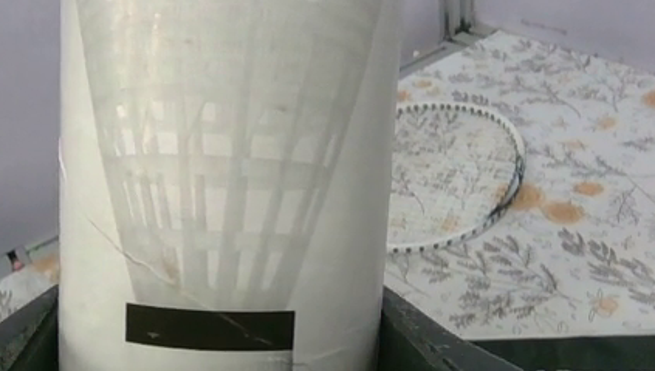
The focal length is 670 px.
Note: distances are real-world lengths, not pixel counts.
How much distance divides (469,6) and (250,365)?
889mm

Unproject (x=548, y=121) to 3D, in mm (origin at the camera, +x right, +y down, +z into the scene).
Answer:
(207, -60, 686)

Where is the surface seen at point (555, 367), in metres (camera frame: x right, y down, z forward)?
(0.135, 0.111, 0.426)

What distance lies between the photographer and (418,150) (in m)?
0.677

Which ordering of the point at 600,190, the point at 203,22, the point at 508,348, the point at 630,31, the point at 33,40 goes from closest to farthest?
the point at 203,22 < the point at 508,348 < the point at 600,190 < the point at 33,40 < the point at 630,31

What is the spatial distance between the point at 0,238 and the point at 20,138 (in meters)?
0.120

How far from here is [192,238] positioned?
3.80 inches

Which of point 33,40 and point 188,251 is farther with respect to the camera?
point 33,40

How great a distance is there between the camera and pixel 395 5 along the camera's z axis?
111 mm

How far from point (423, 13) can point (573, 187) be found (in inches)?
15.84

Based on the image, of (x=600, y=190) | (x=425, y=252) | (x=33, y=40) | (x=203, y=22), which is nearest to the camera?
(x=203, y=22)

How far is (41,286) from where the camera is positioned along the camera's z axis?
582mm

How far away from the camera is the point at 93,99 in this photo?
0.323 ft

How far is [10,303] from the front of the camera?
1.852 ft

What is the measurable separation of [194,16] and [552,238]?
1.628ft

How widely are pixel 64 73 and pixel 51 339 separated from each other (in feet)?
0.156

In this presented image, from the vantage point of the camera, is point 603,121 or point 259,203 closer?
point 259,203

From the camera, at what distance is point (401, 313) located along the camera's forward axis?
0.124 metres

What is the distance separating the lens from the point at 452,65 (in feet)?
2.662

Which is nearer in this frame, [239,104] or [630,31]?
[239,104]

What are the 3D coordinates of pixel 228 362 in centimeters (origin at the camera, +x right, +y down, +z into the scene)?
(-1.5, 2.6, 9.8)

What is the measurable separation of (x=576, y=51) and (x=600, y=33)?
2.9 centimetres

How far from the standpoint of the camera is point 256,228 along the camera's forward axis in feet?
0.322
